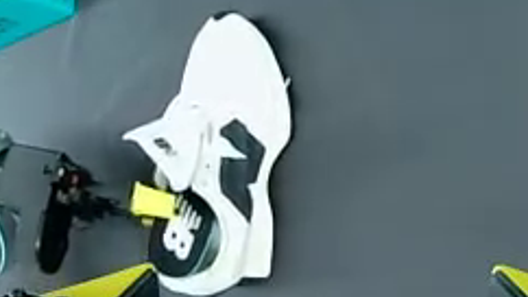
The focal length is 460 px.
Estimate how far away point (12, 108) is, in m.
0.652
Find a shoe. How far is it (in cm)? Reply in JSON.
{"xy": [217, 143], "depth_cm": 41.8}
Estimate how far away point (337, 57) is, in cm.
47.3
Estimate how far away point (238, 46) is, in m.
0.456
